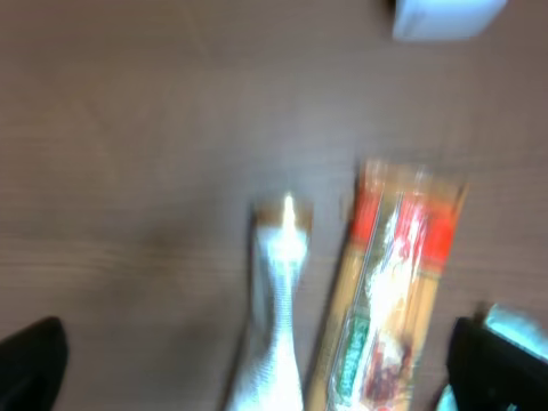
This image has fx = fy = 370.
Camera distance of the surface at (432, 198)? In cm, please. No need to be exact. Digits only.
36
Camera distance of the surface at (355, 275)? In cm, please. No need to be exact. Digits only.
34
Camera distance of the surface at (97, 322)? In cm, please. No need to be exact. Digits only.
33
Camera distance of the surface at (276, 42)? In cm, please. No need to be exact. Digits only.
37
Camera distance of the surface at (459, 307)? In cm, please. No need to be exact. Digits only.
37
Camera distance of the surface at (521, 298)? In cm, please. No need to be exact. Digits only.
37
